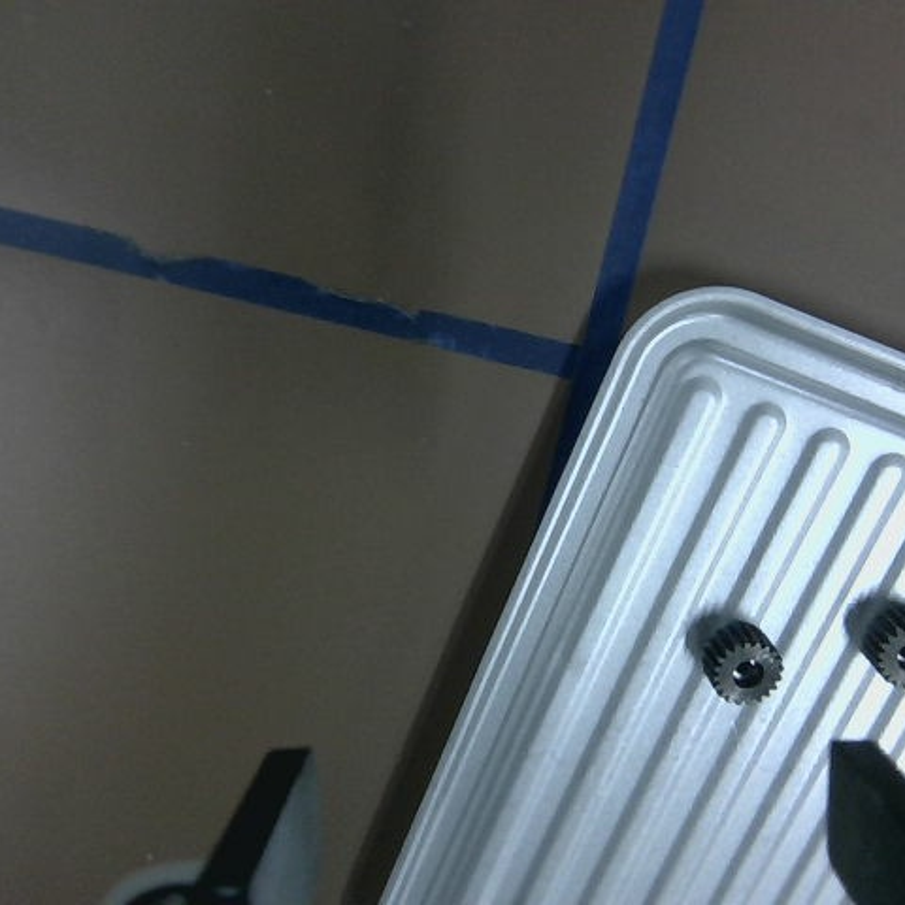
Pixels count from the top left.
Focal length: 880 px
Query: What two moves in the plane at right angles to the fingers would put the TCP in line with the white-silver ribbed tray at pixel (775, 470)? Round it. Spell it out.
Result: right seven centimetres, up four centimetres
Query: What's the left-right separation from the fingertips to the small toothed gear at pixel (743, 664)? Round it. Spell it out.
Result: right six centimetres
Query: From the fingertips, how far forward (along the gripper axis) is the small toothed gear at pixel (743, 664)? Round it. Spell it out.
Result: ten centimetres
